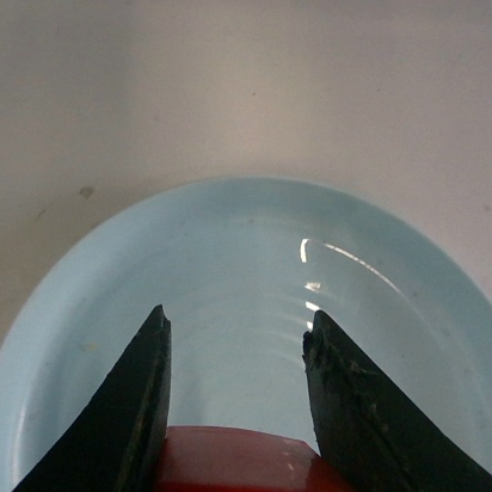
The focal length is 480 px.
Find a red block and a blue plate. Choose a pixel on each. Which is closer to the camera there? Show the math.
Red block: at (235, 457), depth ≈ 7.6 cm
Blue plate: at (198, 252), depth ≈ 18.5 cm
Compare the depths: 7.6 < 18.5
Answer: red block
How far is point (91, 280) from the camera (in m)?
0.174
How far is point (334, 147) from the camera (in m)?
0.208
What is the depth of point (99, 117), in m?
0.212
